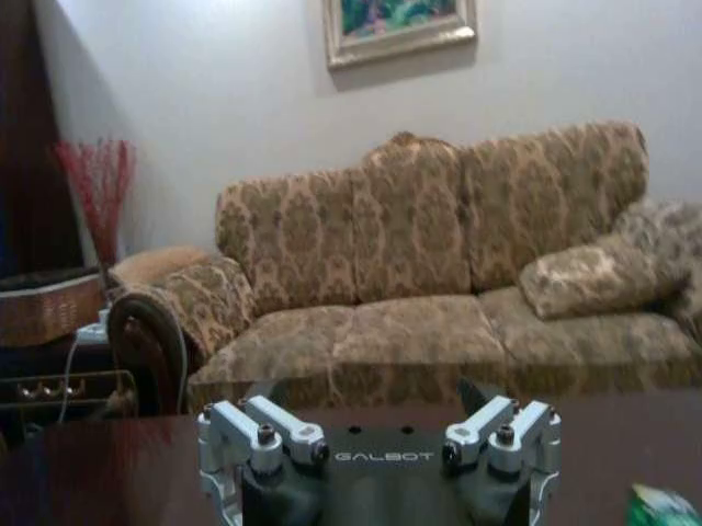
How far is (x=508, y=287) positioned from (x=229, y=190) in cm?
141.6

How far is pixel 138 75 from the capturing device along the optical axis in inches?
85.79

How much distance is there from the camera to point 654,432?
58.4 cm

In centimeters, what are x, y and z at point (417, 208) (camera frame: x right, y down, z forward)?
(29.9, -21.7, 169.2)

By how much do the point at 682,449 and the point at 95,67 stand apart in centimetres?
294.5

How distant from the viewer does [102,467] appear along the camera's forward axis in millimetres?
712

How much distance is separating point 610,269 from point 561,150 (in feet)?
1.824

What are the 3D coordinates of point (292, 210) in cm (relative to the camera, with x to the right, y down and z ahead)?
(-31.3, -22.4, 180.6)

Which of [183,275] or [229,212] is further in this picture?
[229,212]

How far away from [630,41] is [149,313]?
7.742 ft

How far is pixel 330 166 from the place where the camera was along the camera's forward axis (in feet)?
6.730

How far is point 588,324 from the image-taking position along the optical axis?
43.54 inches

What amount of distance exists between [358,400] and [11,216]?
88.08 inches

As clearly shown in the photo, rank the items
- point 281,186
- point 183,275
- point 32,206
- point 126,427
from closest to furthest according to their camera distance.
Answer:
point 126,427, point 183,275, point 281,186, point 32,206

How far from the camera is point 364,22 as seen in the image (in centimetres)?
192.9

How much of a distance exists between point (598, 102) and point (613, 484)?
178.5cm

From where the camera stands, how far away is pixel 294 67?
202.5cm

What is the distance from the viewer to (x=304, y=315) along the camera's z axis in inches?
64.45

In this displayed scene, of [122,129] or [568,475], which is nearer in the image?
[568,475]

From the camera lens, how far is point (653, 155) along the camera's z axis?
1.764 metres

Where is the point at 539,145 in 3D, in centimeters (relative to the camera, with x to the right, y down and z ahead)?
(82.7, -41.9, 158.9)

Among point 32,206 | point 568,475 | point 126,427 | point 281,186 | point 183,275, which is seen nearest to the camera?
point 568,475

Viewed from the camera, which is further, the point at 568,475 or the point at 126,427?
the point at 126,427
